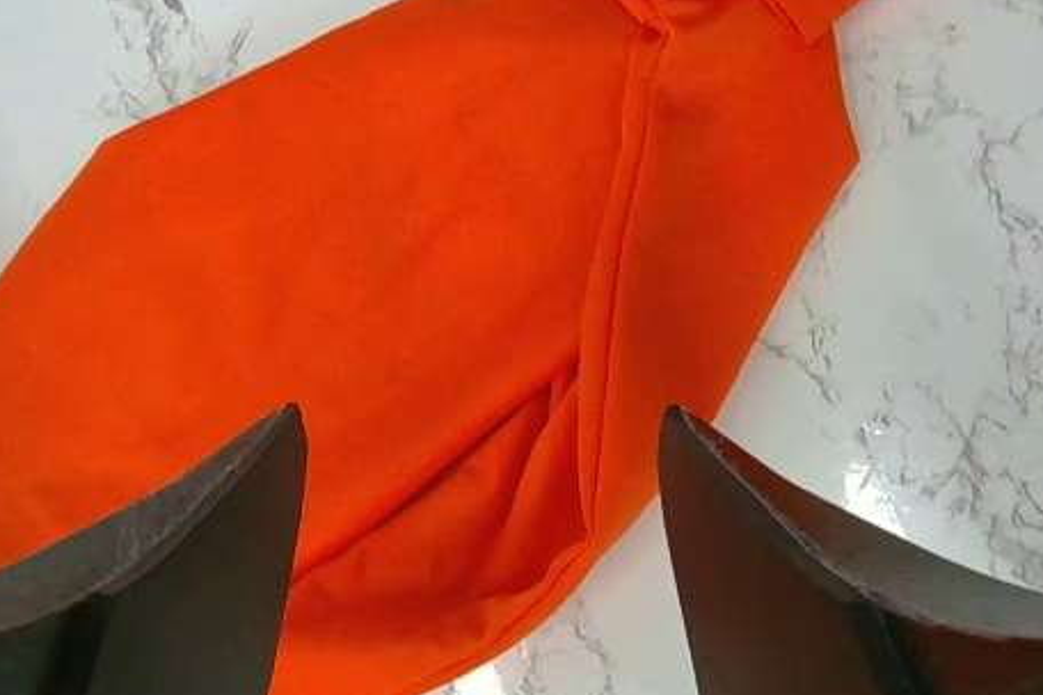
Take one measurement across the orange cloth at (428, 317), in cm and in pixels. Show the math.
True size ≈ 19.4 cm
Edge pixels: (283, 60), (578, 582)
Apparent size = √((578 - 283)² + (582 - 60)²) = 600 px
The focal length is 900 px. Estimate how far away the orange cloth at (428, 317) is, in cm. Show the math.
Distance = focal length · true size / apparent size = 900 · 19.4 / 600 = 29.1 cm
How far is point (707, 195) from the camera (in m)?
0.26
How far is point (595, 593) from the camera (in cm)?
27.8
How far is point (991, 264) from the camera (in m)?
0.26
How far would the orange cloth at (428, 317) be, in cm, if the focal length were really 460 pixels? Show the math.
Distance = focal length · true size / apparent size = 460 · 19.4 / 600 = 14.9 cm
